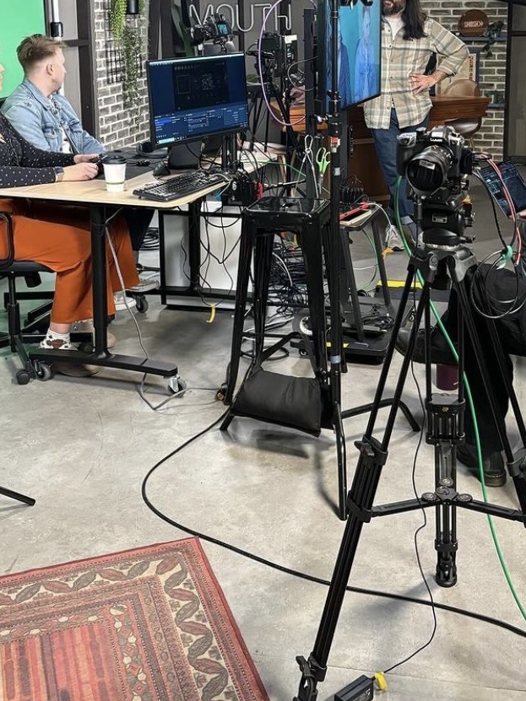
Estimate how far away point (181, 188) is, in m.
3.668
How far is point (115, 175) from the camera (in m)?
3.594
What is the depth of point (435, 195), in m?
1.924
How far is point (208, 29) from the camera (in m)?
4.402
